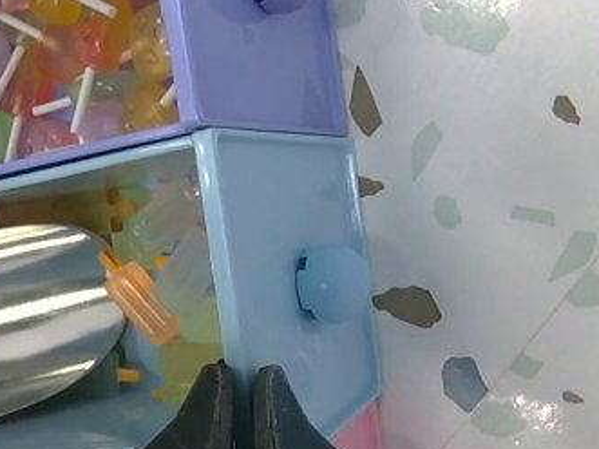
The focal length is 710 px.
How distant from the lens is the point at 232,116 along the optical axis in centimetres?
14.7

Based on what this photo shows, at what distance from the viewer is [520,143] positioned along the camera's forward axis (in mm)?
185

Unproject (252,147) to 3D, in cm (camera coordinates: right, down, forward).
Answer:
(-1.0, -1.5, 14.8)

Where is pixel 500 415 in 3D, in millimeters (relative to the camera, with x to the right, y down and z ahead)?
(54, 52, 193)

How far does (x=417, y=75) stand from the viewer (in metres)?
0.194

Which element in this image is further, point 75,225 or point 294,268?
point 75,225

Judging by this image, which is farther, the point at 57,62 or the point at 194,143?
the point at 57,62

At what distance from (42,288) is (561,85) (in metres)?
0.151

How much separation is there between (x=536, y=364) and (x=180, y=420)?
0.374ft

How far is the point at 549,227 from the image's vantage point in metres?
0.183

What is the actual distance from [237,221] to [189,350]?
95 mm

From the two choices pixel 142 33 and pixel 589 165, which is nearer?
pixel 589 165

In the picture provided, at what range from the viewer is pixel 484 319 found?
0.192 m

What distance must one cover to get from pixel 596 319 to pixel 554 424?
0.099 ft

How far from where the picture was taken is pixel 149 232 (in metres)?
0.223

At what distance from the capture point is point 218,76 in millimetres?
144

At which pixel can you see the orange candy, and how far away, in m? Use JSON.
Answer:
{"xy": [143, 303], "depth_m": 0.222}

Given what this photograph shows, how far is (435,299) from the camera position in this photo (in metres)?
0.197
